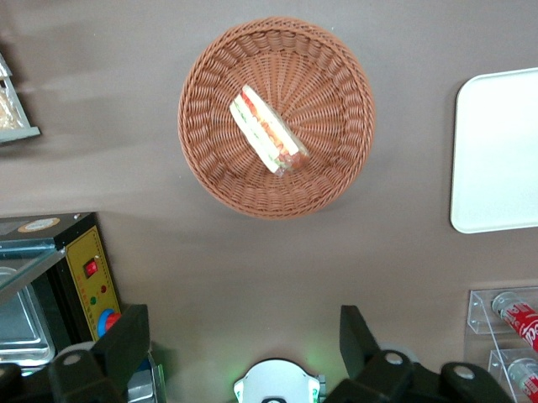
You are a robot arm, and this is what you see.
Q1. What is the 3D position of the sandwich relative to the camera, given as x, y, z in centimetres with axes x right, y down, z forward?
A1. (-0.5, -10.4, 44.4)

